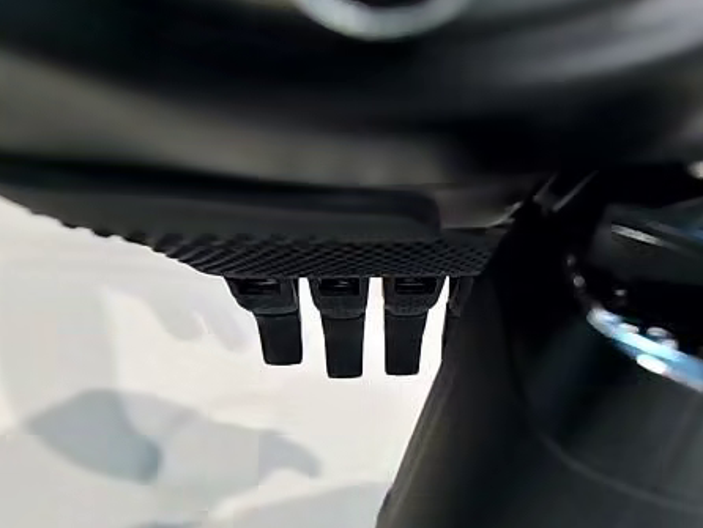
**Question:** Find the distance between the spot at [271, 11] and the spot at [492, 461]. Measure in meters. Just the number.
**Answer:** 0.051

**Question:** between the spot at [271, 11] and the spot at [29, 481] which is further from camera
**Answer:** spot at [29, 481]

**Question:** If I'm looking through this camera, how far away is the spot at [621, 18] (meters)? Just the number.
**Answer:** 0.041

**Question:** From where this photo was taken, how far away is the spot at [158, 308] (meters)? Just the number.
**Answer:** 0.235

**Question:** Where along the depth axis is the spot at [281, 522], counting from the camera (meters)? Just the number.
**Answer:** 0.239

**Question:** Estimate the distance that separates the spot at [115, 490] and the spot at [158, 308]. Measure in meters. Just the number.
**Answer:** 0.084

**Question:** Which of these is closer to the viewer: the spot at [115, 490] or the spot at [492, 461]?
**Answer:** spot at [492, 461]

